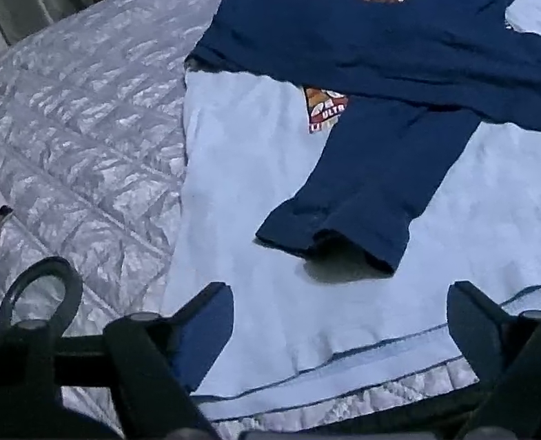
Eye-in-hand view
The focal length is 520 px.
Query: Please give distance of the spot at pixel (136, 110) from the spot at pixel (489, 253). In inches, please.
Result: 12 inches
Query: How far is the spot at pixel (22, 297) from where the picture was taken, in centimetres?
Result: 31 centimetres
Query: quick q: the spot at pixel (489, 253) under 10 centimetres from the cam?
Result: no
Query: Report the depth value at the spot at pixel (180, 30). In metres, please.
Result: 0.49 metres
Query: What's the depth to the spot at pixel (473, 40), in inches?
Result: 12 inches
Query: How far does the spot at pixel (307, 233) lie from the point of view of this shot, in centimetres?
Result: 26 centimetres
